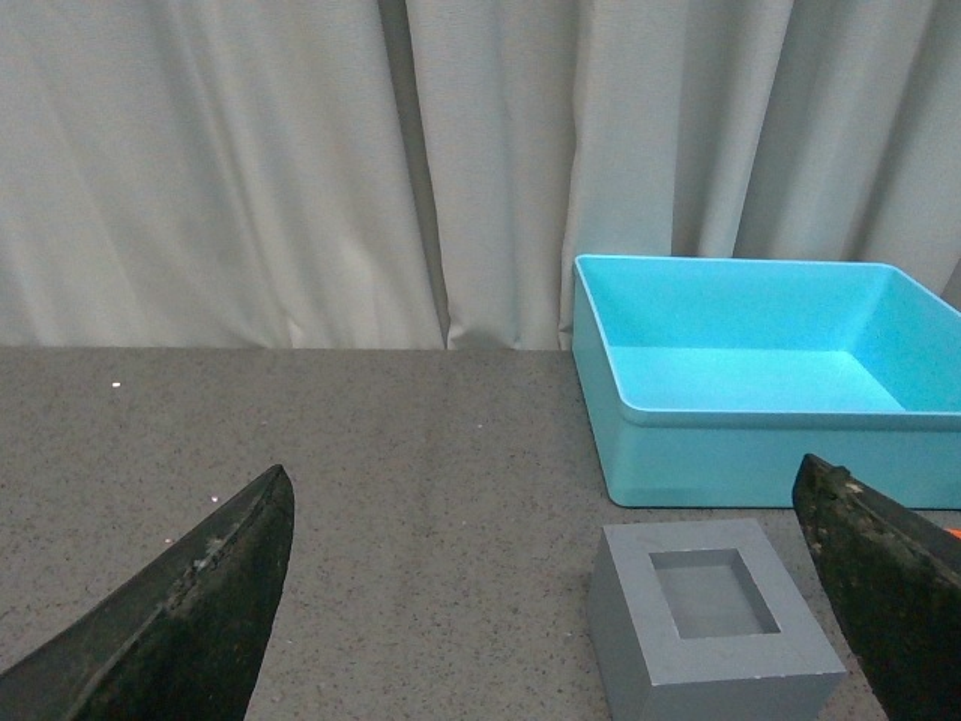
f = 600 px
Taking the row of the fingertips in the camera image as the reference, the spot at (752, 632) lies below it.
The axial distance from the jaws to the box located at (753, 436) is 24.2 centimetres.
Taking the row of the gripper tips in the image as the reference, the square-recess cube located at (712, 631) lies below it.
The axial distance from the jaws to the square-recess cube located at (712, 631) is 11.3 centimetres.
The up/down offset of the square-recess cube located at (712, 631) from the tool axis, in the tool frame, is 19.5 centimetres down.
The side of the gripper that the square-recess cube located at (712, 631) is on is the right.
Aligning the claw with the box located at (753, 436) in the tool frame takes 17.2 centimetres to the right and 17.0 centimetres down.
